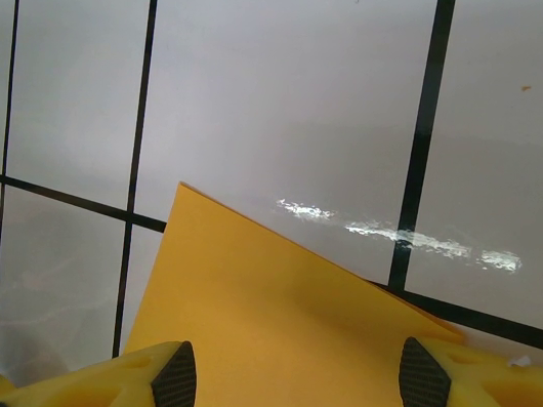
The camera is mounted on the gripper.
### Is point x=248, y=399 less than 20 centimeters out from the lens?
Yes

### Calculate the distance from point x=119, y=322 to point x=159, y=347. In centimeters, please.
Roughly 7.4 centimeters

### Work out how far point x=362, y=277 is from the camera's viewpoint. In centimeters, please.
Roughly 9.9 centimeters

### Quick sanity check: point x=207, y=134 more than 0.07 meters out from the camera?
Yes

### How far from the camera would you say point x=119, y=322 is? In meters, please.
Roughly 0.153 meters

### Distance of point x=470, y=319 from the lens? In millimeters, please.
Roughly 85 millimeters

